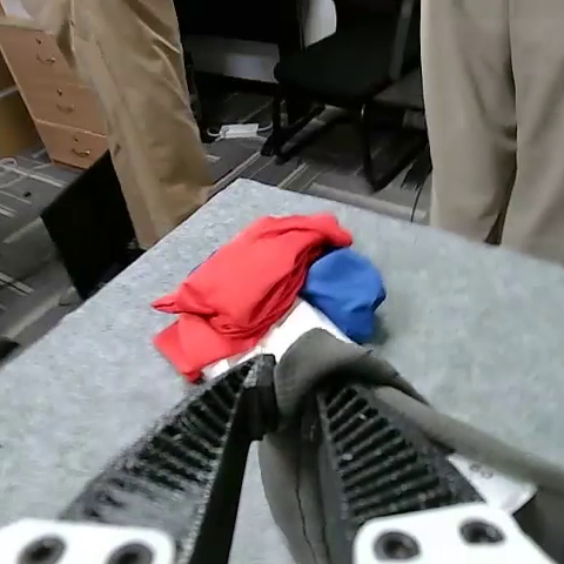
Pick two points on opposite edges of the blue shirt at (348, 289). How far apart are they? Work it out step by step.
True size ~ 8.0 cm
Opposite edges: (316, 261), (375, 312)
Size in pixels = sqrt((375 - 316)**2 + (312 - 261)**2) = 78 px
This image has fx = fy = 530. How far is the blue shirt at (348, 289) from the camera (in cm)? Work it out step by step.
Distance = focal length * true size / size in pixels = 530 * 8.0 / 78 = 54.4 cm
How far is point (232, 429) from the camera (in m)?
0.103
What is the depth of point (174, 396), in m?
0.513
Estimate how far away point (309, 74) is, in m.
1.644
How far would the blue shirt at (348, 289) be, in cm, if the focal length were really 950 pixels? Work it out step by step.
Distance = focal length * true size / size in pixels = 950 * 8.0 / 78 = 97.4 cm
